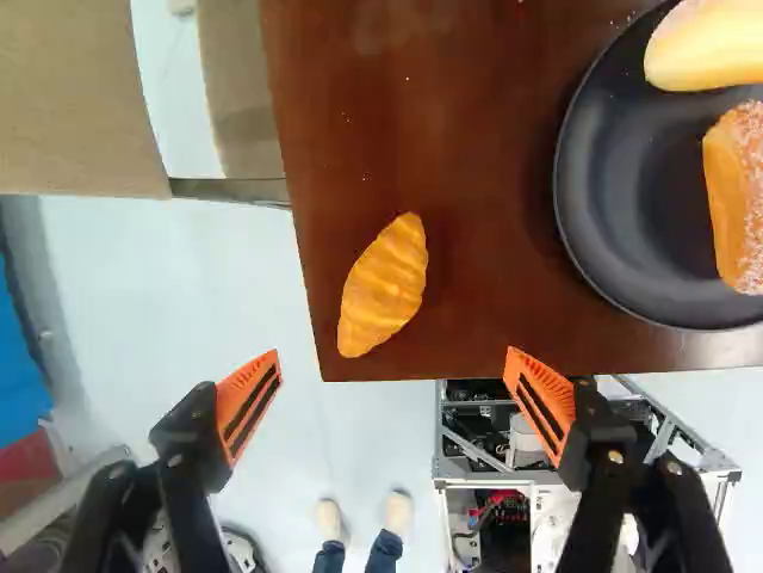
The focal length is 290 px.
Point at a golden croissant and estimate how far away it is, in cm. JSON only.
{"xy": [385, 283], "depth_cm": 23.6}
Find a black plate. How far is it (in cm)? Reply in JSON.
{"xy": [628, 176], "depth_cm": 22.4}
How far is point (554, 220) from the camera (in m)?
0.245
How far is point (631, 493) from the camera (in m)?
0.103
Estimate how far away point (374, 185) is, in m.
0.262
